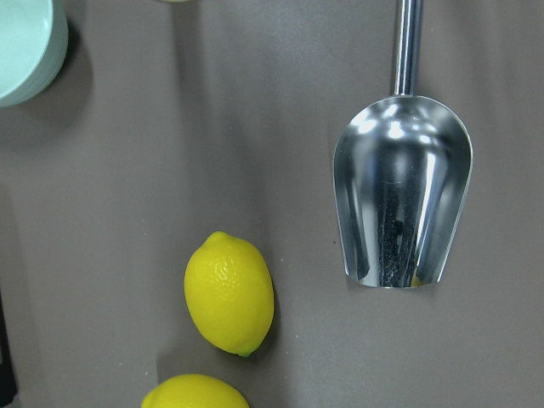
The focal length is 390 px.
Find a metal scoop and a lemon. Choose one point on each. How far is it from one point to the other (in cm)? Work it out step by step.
Metal scoop: pixel (403, 153), depth ~ 28.6 cm
Lemon: pixel (229, 292), depth ~ 27.2 cm
Offset across the image ~ 15.9 cm
Depth offset = 28.6 - 27.2 = 1.4 cm
Distance = sqrt(offset across the image**2 + depth offset**2) = sqrt(15.9**2 + 1.4**2) = 16.0 cm
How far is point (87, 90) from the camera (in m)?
0.356
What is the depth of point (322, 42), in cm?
33.4
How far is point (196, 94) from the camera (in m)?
0.344
